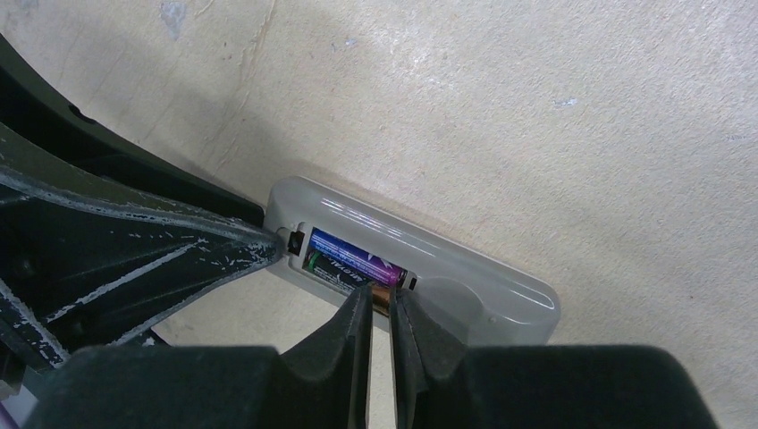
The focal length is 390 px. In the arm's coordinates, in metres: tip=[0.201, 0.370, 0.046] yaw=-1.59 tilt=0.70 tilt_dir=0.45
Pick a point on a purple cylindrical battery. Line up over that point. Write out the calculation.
Purple cylindrical battery: pixel (347, 249)
Going straight down, the gripper lands at: (391, 278)
Offset right in the picture ≈ -0.020 m
Offset up in the picture ≈ 0.011 m
Picture right, in the arm's axes = (cos(yaw), sin(yaw)) = (cos(-1.59), sin(-1.59)) = (-0.019, -1.000)
Picture up, in the arm's axes = (-sin(yaw), cos(yaw)) = (1.000, -0.019)
Move = offset right × picture right + offset up × picture up = -0.020 × (-0.019, -1.000) + 0.011 × (1.000, -0.019) = (0.011, 0.020) m
Goal = tip + move = (0.201, 0.370) + (0.011, 0.020) = (0.212, 0.390) m
Distance to move = √(0.011² + 0.020²) = 0.023 m
Lined up to begin with (within 0.02 m)? 0.023 ≥ 0.02, so no
